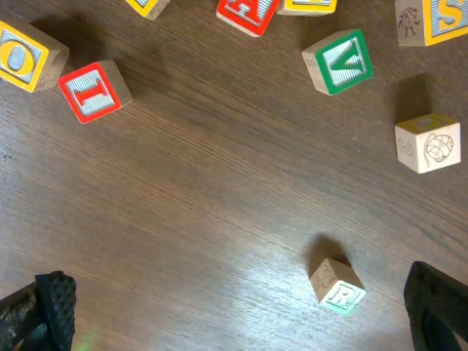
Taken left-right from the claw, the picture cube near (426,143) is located 5.3 inches to the right.
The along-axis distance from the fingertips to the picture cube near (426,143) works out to 5.2 inches.
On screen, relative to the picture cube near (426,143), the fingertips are lower.
